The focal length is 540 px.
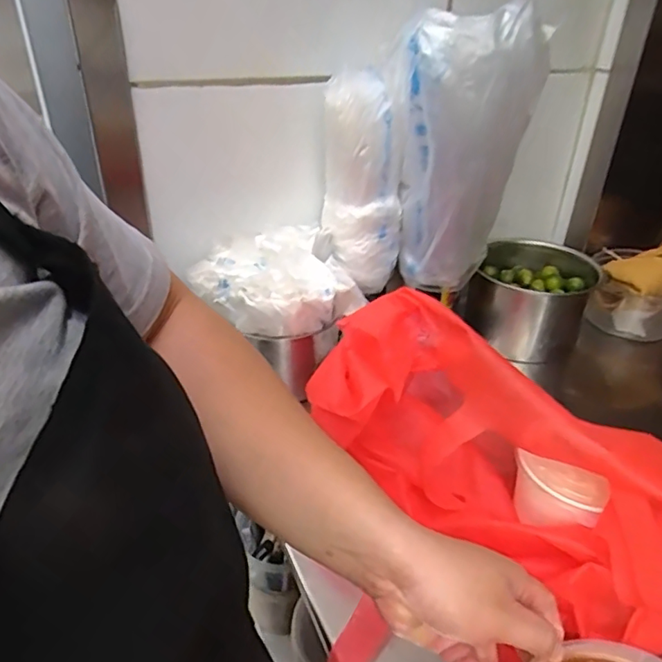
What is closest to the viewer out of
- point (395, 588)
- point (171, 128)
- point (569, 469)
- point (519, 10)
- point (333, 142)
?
point (395, 588)

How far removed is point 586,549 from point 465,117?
0.413m

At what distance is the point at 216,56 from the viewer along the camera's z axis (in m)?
0.561

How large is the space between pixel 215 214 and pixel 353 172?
20.9 centimetres

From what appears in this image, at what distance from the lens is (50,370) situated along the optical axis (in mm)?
194

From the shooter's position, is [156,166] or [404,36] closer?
[404,36]

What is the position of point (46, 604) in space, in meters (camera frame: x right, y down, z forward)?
(-0.080, 0.077, 0.153)

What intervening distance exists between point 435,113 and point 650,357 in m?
0.463

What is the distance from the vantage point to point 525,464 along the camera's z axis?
46.8cm

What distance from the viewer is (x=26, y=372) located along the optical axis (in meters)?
0.185

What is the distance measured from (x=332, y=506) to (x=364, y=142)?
1.318 ft

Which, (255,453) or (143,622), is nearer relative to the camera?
(143,622)

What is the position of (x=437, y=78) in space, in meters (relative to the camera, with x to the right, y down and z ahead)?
(0.103, -0.244, 0.527)

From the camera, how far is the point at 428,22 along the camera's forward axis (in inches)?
21.23

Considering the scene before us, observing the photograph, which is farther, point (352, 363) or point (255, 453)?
point (352, 363)

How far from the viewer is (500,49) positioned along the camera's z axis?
1.722ft

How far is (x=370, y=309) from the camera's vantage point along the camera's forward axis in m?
0.513

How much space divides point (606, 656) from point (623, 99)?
83.1 cm

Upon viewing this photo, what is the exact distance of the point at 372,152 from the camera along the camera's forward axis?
1.930 ft

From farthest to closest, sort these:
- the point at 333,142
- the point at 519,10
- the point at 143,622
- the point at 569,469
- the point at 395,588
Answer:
1. the point at 333,142
2. the point at 519,10
3. the point at 569,469
4. the point at 395,588
5. the point at 143,622

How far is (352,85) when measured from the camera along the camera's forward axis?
0.563 meters

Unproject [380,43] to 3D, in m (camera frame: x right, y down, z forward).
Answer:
(0.052, -0.299, 0.568)

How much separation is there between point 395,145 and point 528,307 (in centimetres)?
27.6
